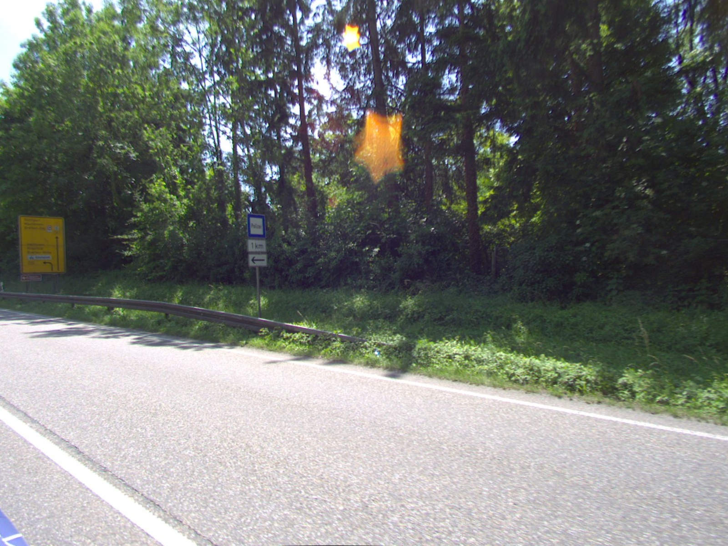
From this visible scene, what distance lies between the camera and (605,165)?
10.5 m

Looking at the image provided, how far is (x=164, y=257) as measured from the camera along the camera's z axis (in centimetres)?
2313

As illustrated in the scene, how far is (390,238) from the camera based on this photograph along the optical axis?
17058 mm

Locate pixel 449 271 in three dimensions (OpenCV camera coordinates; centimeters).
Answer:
(239, -4, 1302)

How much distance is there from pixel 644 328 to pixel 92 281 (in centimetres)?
2925

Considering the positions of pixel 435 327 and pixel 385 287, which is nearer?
pixel 435 327

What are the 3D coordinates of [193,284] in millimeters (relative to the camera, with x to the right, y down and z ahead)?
(-7569, 481, 19626)

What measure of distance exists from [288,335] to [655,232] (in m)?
8.06

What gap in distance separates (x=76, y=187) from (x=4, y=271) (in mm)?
19789

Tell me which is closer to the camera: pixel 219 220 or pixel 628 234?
pixel 628 234

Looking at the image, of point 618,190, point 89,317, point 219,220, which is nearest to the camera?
point 618,190

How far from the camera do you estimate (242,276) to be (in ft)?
61.7

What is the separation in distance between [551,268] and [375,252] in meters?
6.03

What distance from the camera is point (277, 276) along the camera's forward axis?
16.4 m

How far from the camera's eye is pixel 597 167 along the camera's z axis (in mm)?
11319

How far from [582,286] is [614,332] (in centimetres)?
253

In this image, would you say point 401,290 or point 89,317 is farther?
point 89,317

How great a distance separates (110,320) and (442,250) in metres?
10.8

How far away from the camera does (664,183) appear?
1076cm

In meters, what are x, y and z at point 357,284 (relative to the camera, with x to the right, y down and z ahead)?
(-0.22, 0.35, 14.81)

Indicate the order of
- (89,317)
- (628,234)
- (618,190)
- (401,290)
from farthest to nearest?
1. (89,317)
2. (401,290)
3. (628,234)
4. (618,190)

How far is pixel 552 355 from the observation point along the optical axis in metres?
8.21

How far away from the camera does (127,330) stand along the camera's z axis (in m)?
13.2
